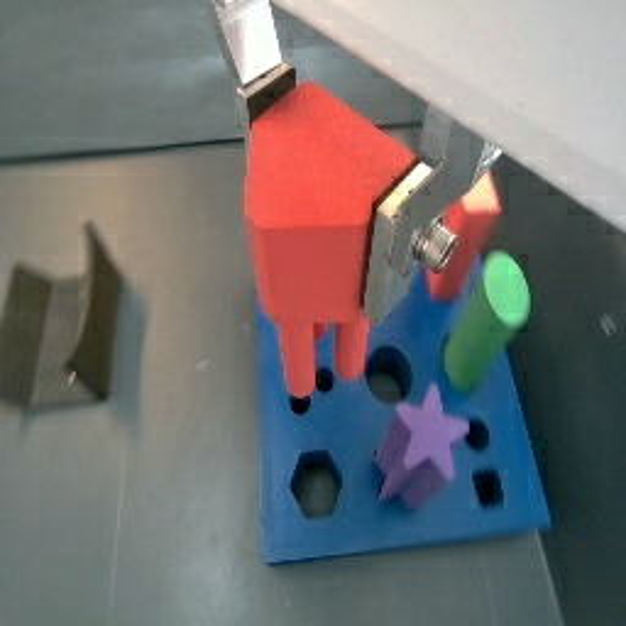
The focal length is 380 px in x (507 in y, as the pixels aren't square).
[request] Of the two, the surface at (267, 592) and the surface at (125, 368), which one is farther back? Use a full sentence.
[reply] Of the pair the surface at (267, 592) and the surface at (125, 368), the one farther out is the surface at (125, 368).
[request] Of the two, the surface at (204, 150) and the surface at (292, 578), which one is farther back? Use a full sentence.
[reply] Of the pair the surface at (204, 150) and the surface at (292, 578), the one farther out is the surface at (204, 150).
[request] Would you say the surface at (453, 218) lies more than 62 centimetres from where the camera is? (Y/N)
[reply] N
[request] Work out how far the surface at (155, 583) is from the camera's viewpoint. Roughly is fine. Tell me briefly.
[reply] The surface at (155, 583) sits 34 centimetres from the camera.
